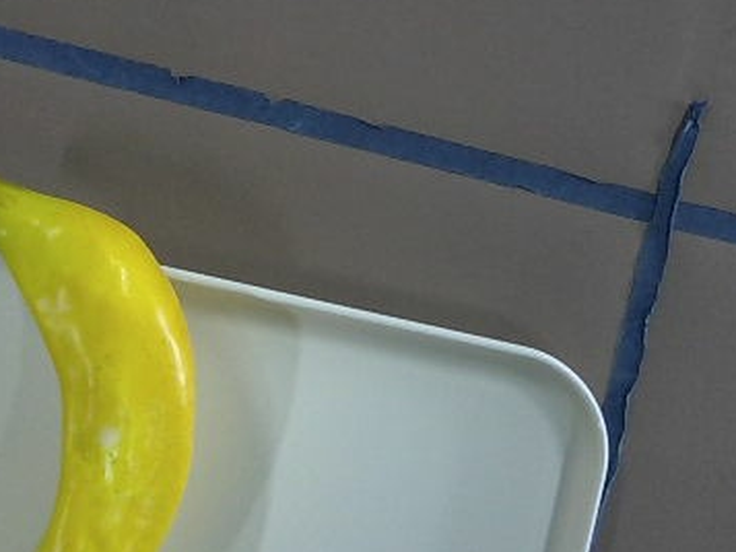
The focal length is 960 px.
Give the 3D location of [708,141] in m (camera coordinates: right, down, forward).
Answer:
(0.114, -0.045, 0.319)

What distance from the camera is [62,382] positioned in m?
0.275

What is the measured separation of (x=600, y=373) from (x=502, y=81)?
0.103m

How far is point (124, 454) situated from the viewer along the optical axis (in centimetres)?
27.4

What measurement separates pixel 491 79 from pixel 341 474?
139mm

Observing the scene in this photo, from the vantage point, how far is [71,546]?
276mm

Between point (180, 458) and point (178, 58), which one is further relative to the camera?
point (178, 58)

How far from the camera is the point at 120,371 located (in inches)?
10.69

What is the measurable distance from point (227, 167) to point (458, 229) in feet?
0.256

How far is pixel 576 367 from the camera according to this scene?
12.62 inches

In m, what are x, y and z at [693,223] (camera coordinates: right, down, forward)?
(0.110, -0.018, 0.320)

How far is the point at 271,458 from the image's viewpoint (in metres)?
0.315

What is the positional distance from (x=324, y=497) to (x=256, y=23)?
155mm

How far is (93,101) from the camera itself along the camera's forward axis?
0.306 m

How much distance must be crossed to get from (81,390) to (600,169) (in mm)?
177

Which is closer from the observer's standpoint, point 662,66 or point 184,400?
point 184,400

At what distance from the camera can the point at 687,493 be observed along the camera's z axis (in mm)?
325

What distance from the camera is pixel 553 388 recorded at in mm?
314

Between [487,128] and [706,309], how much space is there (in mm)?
96

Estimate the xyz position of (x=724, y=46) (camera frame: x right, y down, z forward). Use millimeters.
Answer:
(120, -77, 317)
